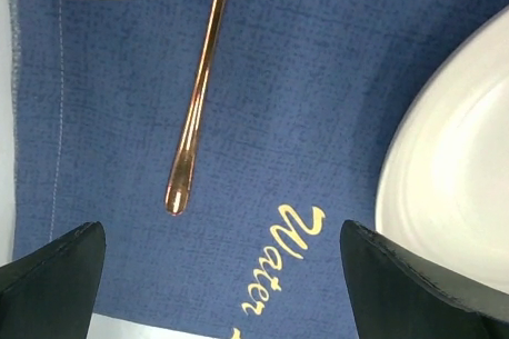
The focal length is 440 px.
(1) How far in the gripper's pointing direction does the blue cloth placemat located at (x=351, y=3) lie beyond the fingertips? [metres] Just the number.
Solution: 0.09
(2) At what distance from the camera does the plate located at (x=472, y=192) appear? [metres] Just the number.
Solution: 0.22
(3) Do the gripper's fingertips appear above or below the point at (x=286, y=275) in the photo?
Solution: above
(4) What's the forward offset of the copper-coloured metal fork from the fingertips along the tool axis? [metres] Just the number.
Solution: 0.06
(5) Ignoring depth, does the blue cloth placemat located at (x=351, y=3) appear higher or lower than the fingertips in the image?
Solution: higher
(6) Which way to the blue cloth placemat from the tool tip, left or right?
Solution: right
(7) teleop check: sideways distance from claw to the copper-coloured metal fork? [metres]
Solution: 0.02 left
